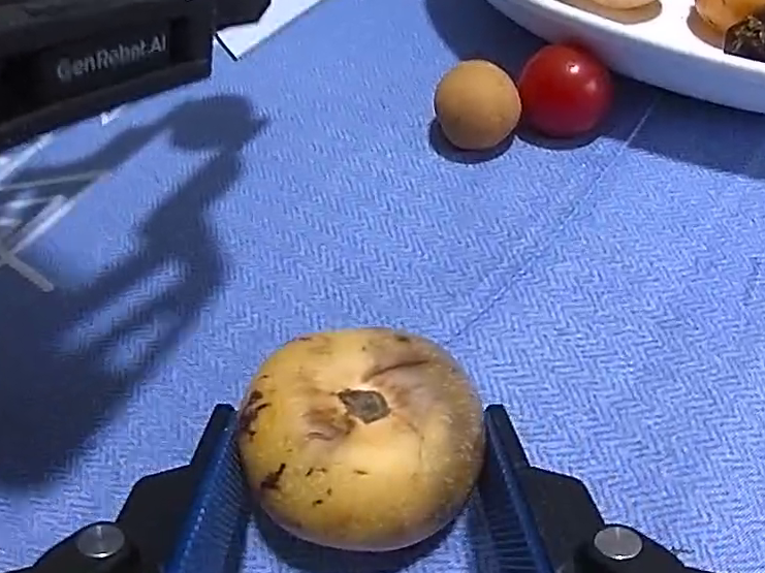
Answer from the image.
If a sensor reports each object's distance from the lens in meters, which reading would be higher, the tan fruit at 360,430 or the red tomato at 562,85?
Answer:
the red tomato
Would the left arm have the shorter reach to the red tomato at 562,85, if arms stood at the photo's left and right edges?
Answer:
no
Which edge of the image, left or right, should be trimmed inward to remove the tan fruit at 360,430 while keeping the red tomato at 562,85?
Answer:
left
